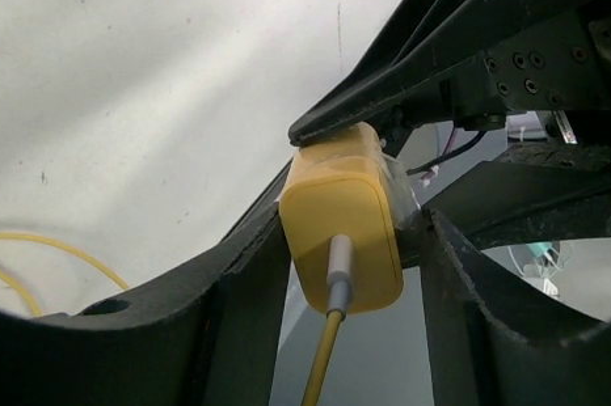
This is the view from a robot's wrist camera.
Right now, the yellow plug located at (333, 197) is 2.3 centimeters from the gripper tips.
